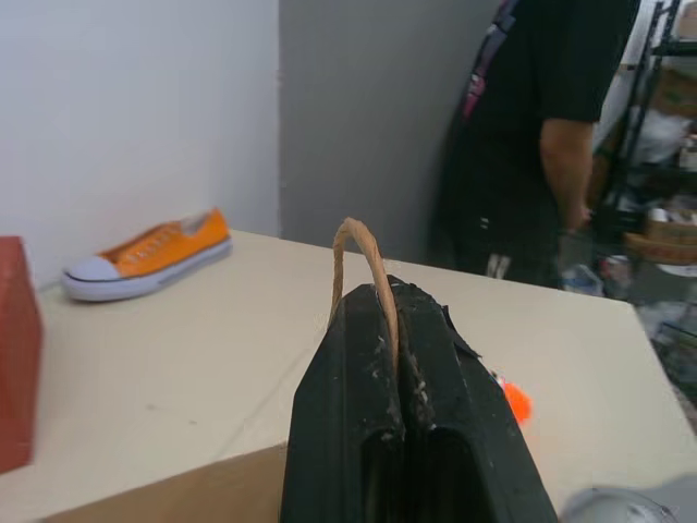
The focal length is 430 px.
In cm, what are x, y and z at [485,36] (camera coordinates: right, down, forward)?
(27.7, -46.2, 86.7)

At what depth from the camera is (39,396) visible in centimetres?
37.7

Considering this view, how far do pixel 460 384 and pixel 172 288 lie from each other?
0.587m

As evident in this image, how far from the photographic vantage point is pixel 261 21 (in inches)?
32.58

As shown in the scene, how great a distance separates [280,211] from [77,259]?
512 millimetres

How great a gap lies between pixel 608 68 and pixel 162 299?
0.808 metres

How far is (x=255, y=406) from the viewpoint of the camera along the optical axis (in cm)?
39.4

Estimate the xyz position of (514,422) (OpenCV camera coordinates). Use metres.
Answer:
(0.023, 0.022, 0.060)

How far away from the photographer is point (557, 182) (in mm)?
835

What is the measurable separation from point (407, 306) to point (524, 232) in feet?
2.921

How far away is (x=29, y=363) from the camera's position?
359mm

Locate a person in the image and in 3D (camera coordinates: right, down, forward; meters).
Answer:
(543, 130), at (0.366, -0.251, 0.803)

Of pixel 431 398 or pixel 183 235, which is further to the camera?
pixel 183 235

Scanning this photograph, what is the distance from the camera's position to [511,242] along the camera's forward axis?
90.4 cm

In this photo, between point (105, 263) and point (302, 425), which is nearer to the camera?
point (302, 425)

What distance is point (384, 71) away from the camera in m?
0.902

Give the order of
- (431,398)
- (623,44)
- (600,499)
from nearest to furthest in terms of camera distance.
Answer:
(431,398) → (600,499) → (623,44)

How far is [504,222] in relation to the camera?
89.4 cm
